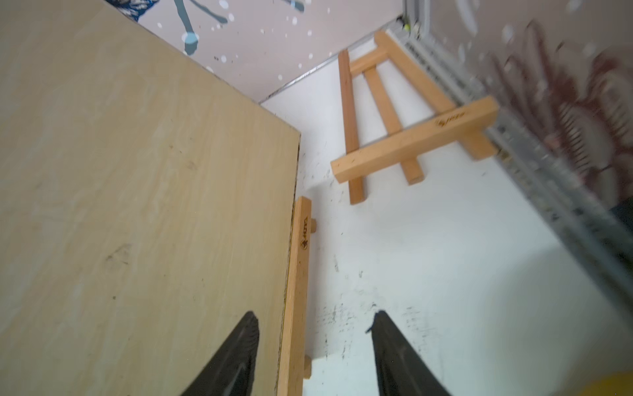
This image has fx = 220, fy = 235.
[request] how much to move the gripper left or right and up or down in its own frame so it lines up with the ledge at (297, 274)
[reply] left: 2.0 cm, down: 9.3 cm
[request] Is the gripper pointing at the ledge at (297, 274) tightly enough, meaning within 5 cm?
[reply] no
